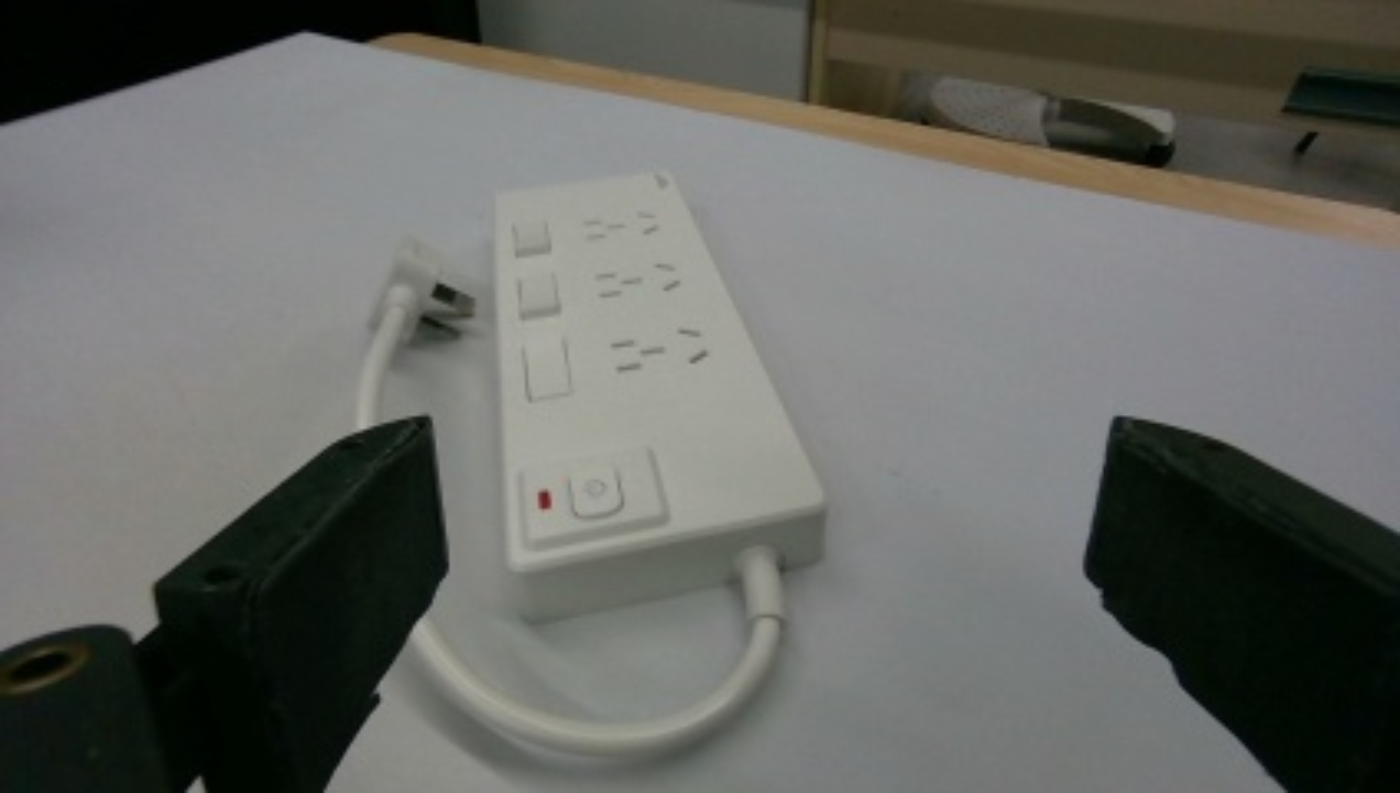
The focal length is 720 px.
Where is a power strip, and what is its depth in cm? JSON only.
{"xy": [658, 470], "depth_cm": 20.1}
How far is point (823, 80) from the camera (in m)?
1.484
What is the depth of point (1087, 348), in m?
0.274
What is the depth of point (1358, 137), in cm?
117.5
